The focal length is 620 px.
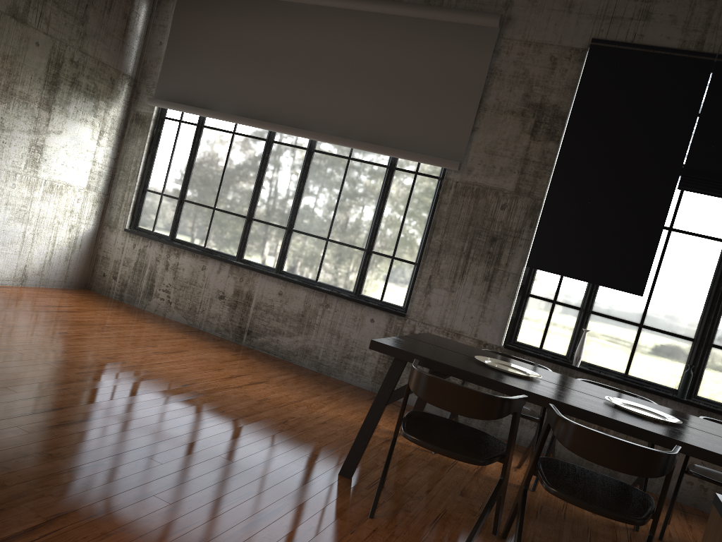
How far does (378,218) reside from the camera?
7536 millimetres

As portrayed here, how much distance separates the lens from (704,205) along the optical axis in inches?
249

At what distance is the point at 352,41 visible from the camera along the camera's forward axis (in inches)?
298

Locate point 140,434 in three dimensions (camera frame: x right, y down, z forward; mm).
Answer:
(-1492, 969, 4231)

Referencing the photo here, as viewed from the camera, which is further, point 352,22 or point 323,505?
point 352,22

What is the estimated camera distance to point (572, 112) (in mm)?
6728

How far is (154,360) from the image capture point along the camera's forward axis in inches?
244

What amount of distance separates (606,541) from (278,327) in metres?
4.56

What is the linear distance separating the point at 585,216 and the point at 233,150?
4.54 m

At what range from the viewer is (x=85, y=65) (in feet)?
26.0

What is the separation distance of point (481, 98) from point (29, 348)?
5.28m

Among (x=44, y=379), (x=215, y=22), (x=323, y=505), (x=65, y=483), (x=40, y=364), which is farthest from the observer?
(x=215, y=22)

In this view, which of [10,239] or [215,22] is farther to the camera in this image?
[215,22]

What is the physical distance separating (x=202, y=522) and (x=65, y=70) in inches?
257

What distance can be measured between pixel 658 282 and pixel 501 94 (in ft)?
8.65

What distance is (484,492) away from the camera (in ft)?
16.2

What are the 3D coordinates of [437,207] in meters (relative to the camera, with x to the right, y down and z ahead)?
(0.88, -0.97, 7.20)

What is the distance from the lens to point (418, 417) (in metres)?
4.28

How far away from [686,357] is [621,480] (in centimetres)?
142

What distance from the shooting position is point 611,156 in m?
6.58

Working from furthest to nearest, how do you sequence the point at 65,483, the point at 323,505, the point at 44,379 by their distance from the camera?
the point at 44,379, the point at 323,505, the point at 65,483

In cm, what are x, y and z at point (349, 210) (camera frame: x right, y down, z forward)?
(-14, -99, 770)
